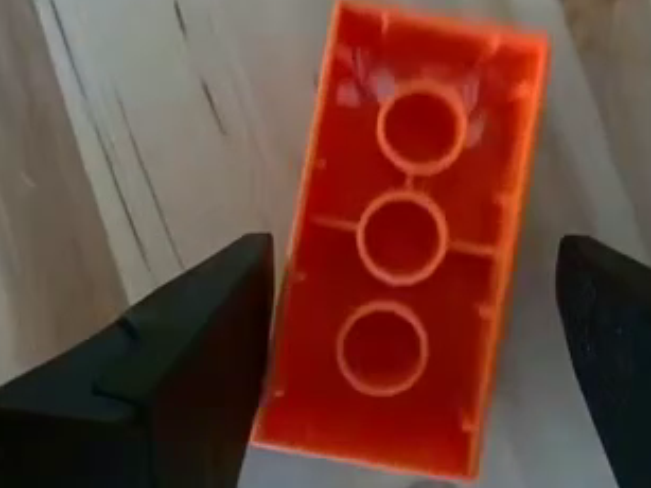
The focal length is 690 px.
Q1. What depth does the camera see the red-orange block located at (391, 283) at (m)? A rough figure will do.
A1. 0.09

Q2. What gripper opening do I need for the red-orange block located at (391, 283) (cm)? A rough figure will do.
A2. 3

